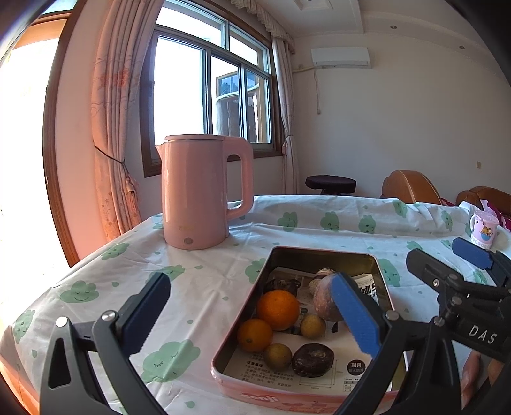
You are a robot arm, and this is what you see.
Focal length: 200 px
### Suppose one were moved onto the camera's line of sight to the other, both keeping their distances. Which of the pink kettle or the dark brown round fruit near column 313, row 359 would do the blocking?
The dark brown round fruit

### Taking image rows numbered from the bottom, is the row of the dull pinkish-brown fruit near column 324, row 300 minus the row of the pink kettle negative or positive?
Negative

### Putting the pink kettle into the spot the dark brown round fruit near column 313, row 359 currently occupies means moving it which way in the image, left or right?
Right

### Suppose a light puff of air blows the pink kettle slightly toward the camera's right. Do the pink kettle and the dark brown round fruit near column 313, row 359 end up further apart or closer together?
Closer together

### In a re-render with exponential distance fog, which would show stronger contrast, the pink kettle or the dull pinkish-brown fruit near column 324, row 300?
The dull pinkish-brown fruit

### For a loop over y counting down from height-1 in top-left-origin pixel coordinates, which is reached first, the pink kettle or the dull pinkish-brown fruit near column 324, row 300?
The dull pinkish-brown fruit

